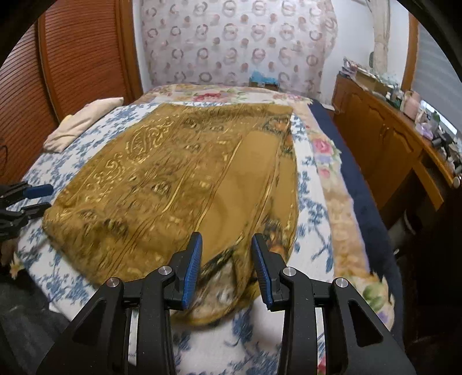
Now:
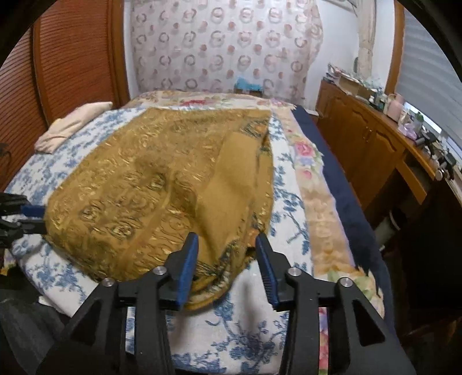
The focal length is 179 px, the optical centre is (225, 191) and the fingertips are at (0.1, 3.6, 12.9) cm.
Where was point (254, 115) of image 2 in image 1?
[274, 111]
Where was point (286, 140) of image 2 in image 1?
[308, 140]
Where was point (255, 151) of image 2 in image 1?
[274, 149]
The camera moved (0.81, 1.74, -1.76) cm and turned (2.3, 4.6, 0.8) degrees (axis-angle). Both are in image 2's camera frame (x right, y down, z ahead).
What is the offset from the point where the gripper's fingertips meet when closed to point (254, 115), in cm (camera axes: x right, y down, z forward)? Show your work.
Same point in image 1: (274, 111)
Lens distortion: too large to triangulate
Depth by eye ≈ 31.4 cm
Right of the camera ≈ 5.6 cm
Down from the camera ≈ -14.3 cm
From the fingertips = (right, down, depth) - fingertips = (5.6, -14.3, 31.4) - (0.1, 3.6, 12.9) = (5.5, -17.9, 18.5) cm
Is that point where the fingertips would close? no
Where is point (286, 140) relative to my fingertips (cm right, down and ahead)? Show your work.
Same point in image 1: (308, 140)
Lens distortion: too large to triangulate
Depth by eye ≈ 30.8 cm
Right of the camera ≈ 11.3 cm
Down from the camera ≈ -9.4 cm
From the fingertips = (right, down, depth) - fingertips = (11.3, -9.4, 30.8) - (0.1, 3.6, 12.9) = (11.2, -13.0, 17.9) cm
Is that point where the fingertips would close? no
